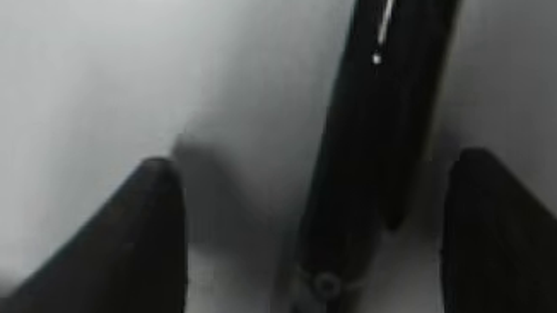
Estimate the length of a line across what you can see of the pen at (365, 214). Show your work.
Actual size ≈ 1.3 cm
Edge pixels: (306, 200), (399, 223)
Apparent size = √((399 − 306)² + (223 − 200)²) = 96 px
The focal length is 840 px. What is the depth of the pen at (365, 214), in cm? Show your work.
Depth = focal length × actual size / apparent size = 840 × 1.3 / 96 = 11.4 cm
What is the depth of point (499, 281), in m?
0.095
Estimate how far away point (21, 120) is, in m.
0.119
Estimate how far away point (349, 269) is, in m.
0.117
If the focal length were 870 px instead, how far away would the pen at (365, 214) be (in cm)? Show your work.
Depth = focal length × actual size / apparent size = 870 × 1.3 / 96 = 11.8 cm
